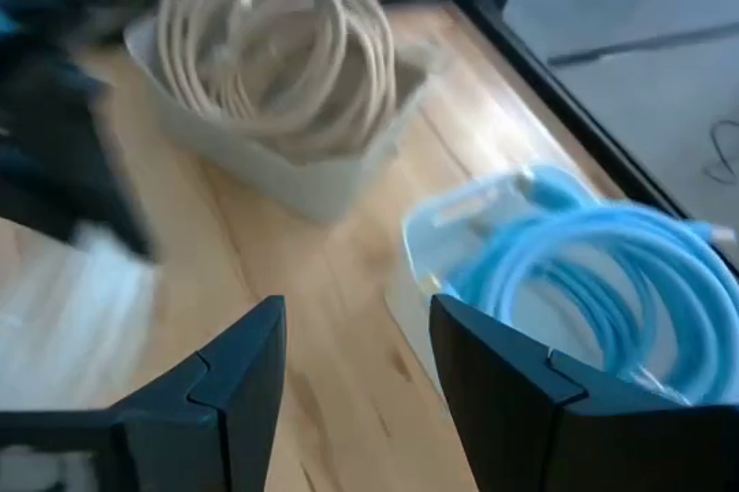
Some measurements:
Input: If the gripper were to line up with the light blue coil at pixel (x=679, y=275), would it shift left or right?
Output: Right.
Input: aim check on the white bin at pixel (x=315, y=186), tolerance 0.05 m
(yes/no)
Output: Yes.
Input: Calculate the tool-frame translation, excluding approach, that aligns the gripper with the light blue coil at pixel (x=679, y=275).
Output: Right by 18.1 cm / down by 4.4 cm.
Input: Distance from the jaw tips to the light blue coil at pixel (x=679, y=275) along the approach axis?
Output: 12.2 cm.
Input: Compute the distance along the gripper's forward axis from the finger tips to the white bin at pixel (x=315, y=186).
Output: 21.0 cm.
